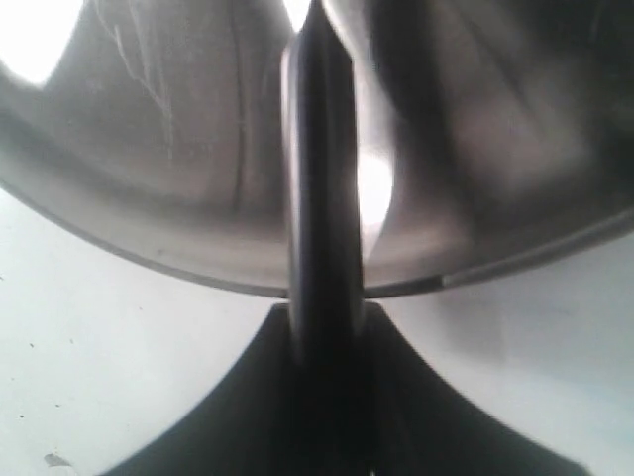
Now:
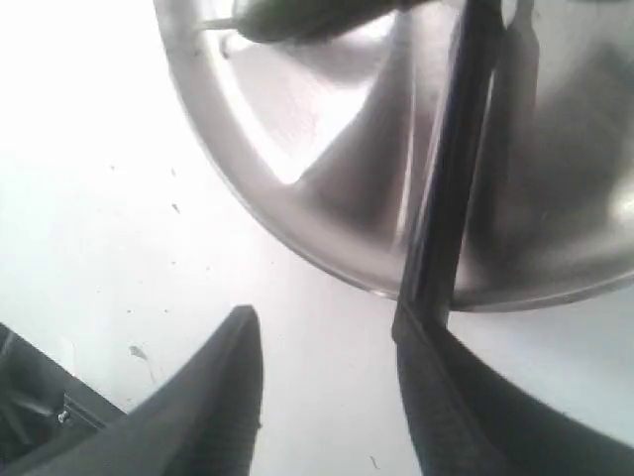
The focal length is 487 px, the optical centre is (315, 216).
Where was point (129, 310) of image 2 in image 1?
[20, 415]
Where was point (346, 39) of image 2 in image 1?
out of view
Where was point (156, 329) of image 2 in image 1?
[59, 430]
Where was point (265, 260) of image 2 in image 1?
[134, 307]
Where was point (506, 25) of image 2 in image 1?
out of view
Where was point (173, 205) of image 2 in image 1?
out of view
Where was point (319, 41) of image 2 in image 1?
out of view
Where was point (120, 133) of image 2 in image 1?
out of view
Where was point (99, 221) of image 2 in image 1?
out of view
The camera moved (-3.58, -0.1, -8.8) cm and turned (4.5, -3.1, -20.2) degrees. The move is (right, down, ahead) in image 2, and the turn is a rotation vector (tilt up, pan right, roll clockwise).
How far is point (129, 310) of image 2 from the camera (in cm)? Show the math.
Same point in image 1: (20, 415)
Lens distortion: small
With the camera's turn undone = (20, 415) rotated by (-4.5, 3.1, 20.2) degrees = (-9, 342)
Shift in x = -9 − 129 = -138 px
Pixels from centre = -9 − 315 = -324 px
Depth = (focal length × move right − pixels from centre × move ahead) ÷ shift = (487 × (-3.58) − (-324) × (-8.8)) ÷ (-138) = (-1743.46 − 2851.2) ÷ (-138) = -4594.66 ÷ (-138) = 33.3 cm
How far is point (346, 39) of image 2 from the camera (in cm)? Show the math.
Same point in image 1: out of view, so can't triangulate
Depth ≈ 19.3 cm
